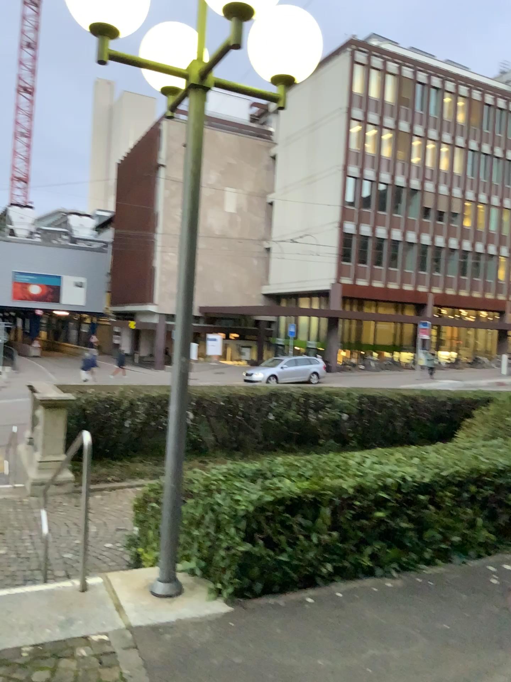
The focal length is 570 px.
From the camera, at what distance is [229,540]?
3.71m

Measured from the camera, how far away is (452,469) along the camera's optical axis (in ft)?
14.9

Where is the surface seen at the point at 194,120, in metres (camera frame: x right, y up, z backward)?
(-0.38, 1.34, -3.56)

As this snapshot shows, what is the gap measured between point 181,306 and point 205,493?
1.56 metres

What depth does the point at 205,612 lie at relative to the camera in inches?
131

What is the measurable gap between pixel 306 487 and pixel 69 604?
1.66 meters

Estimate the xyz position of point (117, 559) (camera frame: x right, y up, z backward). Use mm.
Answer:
(-964, -1583, -3973)

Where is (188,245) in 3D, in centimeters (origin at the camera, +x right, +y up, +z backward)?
(-41, 55, -351)

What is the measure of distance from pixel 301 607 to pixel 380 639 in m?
0.52

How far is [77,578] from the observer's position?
365 cm

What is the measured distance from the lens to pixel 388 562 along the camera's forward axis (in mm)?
4082

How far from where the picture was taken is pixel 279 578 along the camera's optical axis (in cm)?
363

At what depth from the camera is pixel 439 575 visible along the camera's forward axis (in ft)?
13.5

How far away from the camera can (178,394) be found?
3.50m

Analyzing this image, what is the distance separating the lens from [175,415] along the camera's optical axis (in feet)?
11.4

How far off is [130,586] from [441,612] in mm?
1980
